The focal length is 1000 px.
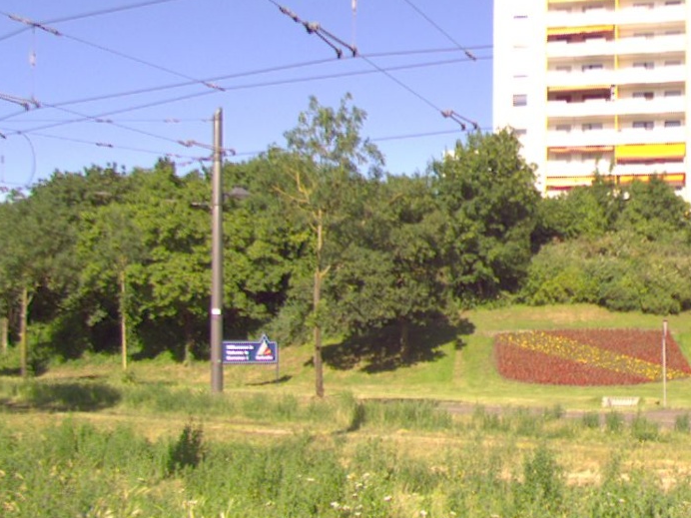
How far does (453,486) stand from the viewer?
34.5ft

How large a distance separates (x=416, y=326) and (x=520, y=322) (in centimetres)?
563

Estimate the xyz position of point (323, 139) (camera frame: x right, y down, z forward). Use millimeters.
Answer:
(-466, -2976, 26615)

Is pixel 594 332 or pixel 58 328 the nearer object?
pixel 594 332

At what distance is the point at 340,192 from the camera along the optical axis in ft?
82.1

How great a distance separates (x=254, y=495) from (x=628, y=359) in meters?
39.3

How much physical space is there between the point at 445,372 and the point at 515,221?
11.1 meters

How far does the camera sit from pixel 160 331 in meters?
69.0

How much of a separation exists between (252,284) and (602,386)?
2240cm

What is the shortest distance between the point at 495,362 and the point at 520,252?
809cm

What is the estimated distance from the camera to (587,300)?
52680 mm

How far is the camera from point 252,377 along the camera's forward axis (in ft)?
173

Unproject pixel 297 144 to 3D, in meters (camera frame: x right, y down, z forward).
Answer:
(-1.10, -2.80, 26.27)

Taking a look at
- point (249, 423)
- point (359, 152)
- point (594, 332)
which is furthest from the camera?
point (594, 332)

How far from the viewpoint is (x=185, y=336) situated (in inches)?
2309

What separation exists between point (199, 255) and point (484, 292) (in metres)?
15.3

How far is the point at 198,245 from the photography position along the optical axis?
2239 inches

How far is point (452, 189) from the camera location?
52533mm

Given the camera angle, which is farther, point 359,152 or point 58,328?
point 58,328

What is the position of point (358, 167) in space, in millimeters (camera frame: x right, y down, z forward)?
(399, -2156, 24975)

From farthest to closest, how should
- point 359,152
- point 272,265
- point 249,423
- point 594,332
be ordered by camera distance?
point 272,265
point 594,332
point 359,152
point 249,423

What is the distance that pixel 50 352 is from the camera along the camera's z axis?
245ft

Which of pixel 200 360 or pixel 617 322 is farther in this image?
pixel 200 360
